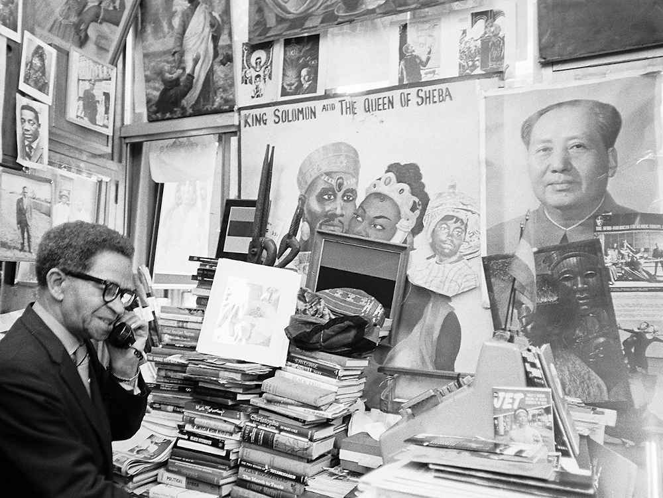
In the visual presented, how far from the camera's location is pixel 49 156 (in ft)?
8.40

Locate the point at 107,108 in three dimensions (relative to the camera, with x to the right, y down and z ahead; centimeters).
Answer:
(-122, -76, 287)

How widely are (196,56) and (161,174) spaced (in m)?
0.66

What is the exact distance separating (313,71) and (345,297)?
3.70 ft

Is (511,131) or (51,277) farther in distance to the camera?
(511,131)

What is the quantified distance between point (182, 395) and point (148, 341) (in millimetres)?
660

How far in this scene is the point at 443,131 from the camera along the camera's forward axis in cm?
220

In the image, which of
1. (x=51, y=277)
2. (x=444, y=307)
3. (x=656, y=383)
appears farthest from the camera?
(x=444, y=307)

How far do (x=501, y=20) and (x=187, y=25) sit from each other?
5.25 feet

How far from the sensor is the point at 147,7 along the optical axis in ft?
9.54

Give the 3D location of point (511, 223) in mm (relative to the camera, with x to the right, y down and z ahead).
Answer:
(707, -100, 2072)

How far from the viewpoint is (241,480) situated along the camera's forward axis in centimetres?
182

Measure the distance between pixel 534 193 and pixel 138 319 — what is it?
1.54 m

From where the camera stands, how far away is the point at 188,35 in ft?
9.11

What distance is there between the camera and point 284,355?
1.95 metres

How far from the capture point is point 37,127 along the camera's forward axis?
2408 mm

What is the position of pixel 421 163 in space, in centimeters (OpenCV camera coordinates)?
(38, -36, 222)

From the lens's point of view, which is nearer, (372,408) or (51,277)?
(51,277)

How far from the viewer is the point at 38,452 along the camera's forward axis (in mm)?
1198

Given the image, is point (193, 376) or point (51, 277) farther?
point (193, 376)

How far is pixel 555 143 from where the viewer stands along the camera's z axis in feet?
6.62

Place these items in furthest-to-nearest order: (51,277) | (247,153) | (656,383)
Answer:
(247,153)
(656,383)
(51,277)

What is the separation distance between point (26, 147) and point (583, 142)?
2.33 meters
